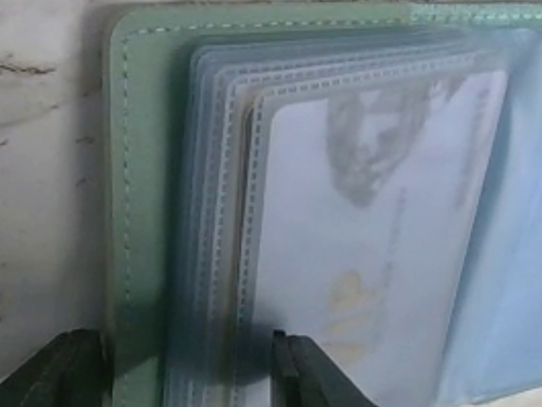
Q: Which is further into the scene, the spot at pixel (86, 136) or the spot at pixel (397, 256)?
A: spot at pixel (397, 256)
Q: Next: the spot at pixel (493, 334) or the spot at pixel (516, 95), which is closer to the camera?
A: spot at pixel (516, 95)
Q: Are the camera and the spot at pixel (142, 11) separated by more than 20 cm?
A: no
